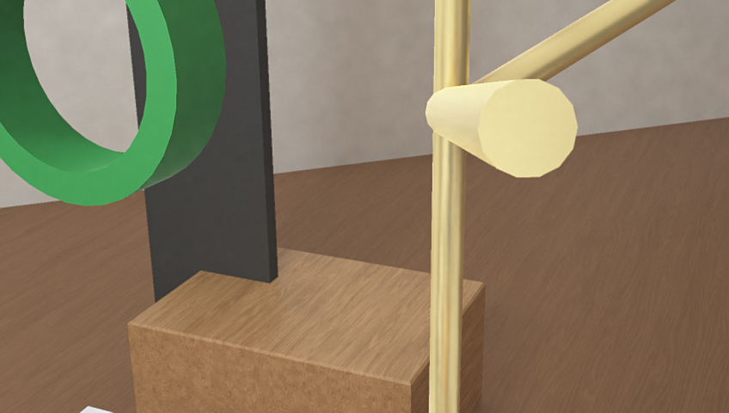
Of pixel [118, 346] and pixel [150, 47], the camera is farther from pixel [118, 346].
Pixel [571, 359] is at a depth of 2.06 m.
The nearer to the camera, of pixel [591, 231] and pixel [281, 176], is pixel [591, 231].
The distance from the camera to pixel [473, 161] exceeds that to pixel [149, 89] by 3.00 m.
